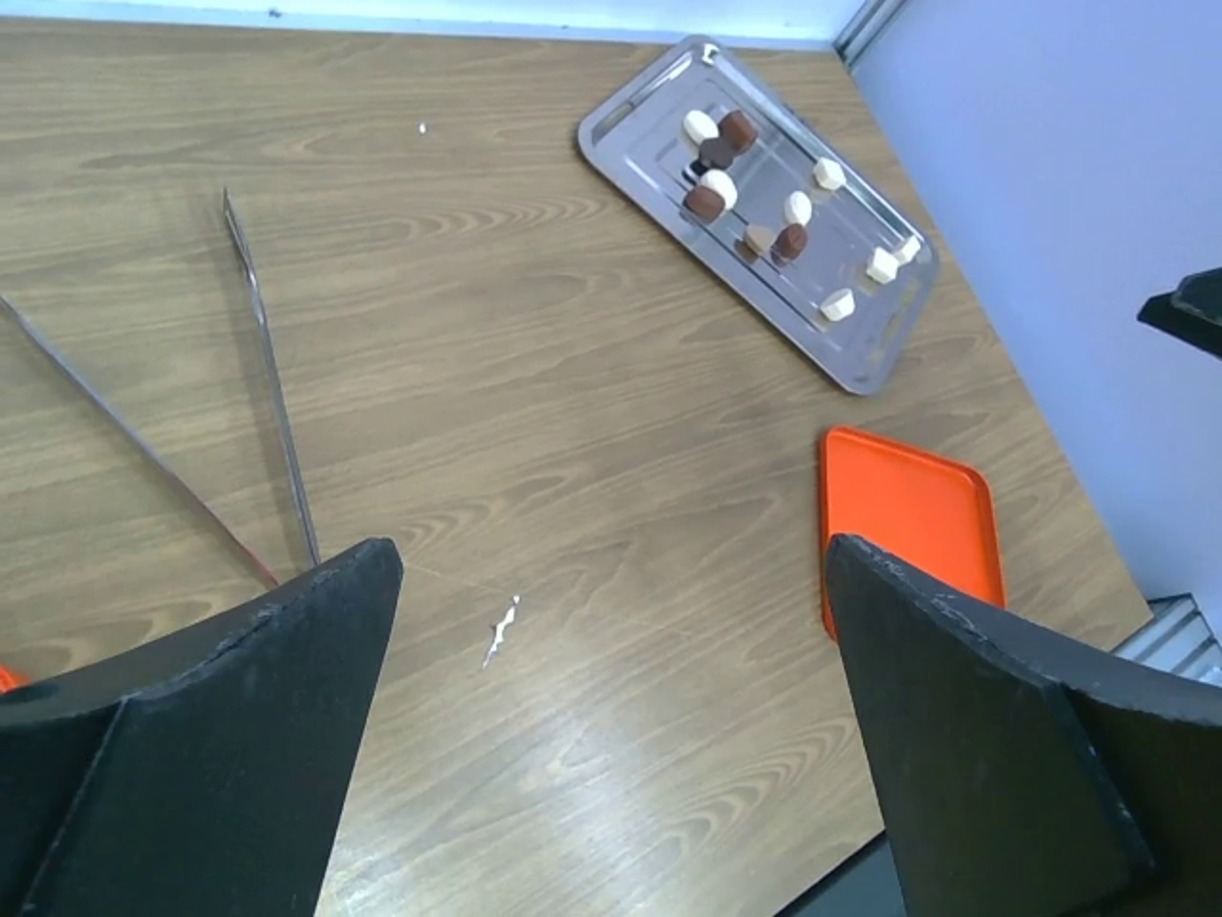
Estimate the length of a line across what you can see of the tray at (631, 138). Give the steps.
True size ~ 35.6 cm
Edges: (630, 81), (910, 330)
Apparent size = sqrt((910 - 630)**2 + (330 - 81)**2) = 375 px
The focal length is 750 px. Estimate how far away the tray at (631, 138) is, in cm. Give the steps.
Distance = focal length * true size / apparent size = 750 * 35.6 / 375 = 71.2 cm
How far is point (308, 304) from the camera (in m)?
0.486
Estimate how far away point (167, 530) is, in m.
0.404
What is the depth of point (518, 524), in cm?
49.2
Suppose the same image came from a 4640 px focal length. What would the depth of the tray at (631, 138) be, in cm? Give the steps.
Distance = focal length * true size / apparent size = 4640 * 35.6 / 375 = 440.5 cm
